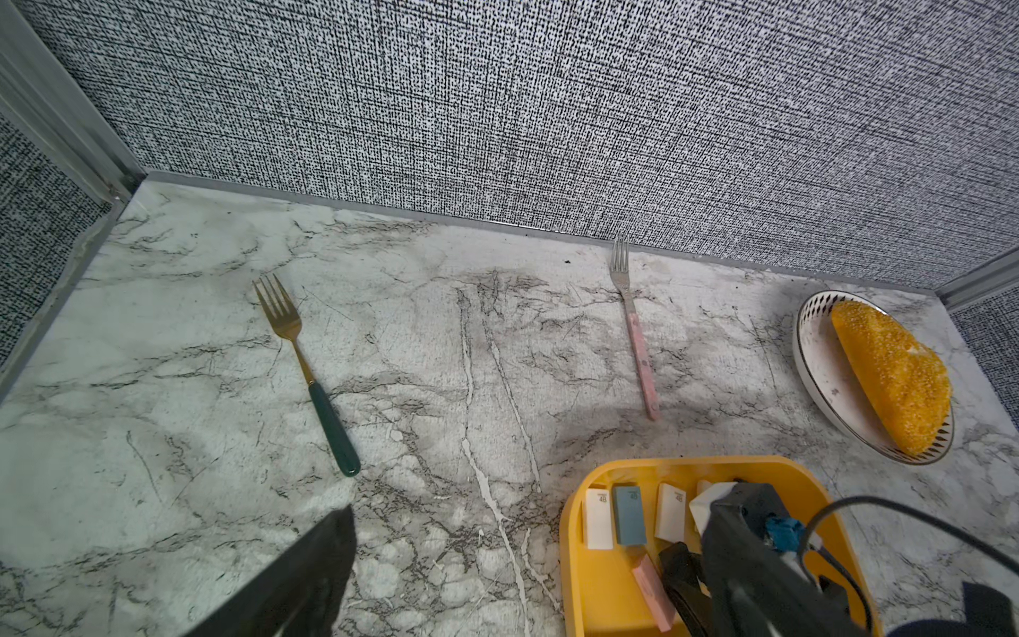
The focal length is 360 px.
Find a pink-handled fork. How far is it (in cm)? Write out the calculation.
Position in the image: (621, 250)
Opposite edges: (615, 240), (650, 419)
Size in pixels = √((650 - 615)² + (419 - 240)²) = 182 px
Real size ≈ 21.3 cm
Distance = focal length × real size / size in pixels = 360 × 21.3 / 182 = 42.1 cm
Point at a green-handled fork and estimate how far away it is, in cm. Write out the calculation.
Position in the image: (281, 312)
Opposite edges: (264, 277), (358, 471)
Size in pixels = √((358 - 264)² + (471 - 277)²) = 216 px
Real size ≈ 20.1 cm
Distance = focal length × real size / size in pixels = 360 × 20.1 / 216 = 33.5 cm
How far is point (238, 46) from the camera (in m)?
0.311
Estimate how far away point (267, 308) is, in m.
0.332
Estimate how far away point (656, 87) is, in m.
0.344
